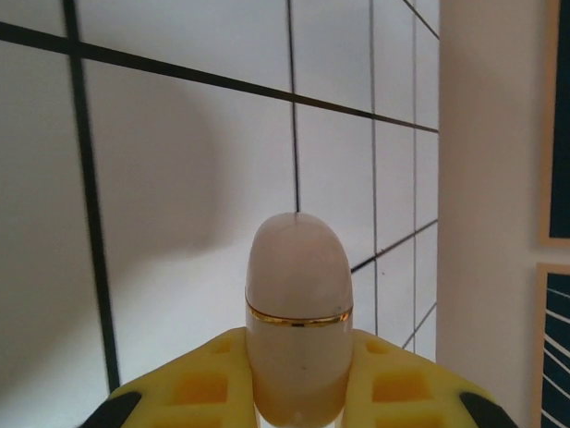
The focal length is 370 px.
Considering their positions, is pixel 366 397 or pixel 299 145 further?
pixel 299 145

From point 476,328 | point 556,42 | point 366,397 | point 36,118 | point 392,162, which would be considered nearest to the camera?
point 366,397

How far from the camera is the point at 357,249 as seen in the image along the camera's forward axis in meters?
0.240

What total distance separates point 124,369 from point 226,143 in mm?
83

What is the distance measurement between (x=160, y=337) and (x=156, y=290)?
1.6cm

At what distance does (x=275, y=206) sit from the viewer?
165 mm

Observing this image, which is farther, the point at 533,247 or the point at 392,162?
the point at 533,247

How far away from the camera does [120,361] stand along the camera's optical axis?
10.6cm

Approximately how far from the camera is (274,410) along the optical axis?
69 millimetres

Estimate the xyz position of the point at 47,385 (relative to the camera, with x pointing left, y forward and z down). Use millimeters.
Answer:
(59, 90, 43)

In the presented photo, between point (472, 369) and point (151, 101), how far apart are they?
53.0 cm

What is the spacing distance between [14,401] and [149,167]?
0.222 ft

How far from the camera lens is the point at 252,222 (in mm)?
153

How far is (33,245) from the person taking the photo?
0.087 meters

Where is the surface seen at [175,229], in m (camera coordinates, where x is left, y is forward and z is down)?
(0.036, 0.121, 0.005)

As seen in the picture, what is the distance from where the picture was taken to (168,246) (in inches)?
4.68

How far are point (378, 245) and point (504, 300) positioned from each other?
0.942 ft

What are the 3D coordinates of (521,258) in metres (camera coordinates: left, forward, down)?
(-0.286, 0.435, 0.054)

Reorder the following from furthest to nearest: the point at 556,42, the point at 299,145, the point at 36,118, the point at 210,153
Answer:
the point at 556,42, the point at 299,145, the point at 210,153, the point at 36,118

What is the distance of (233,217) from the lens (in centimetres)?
14.3

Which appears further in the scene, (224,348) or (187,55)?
(187,55)

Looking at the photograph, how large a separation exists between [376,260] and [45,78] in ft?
0.756

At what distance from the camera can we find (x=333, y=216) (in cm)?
21.2
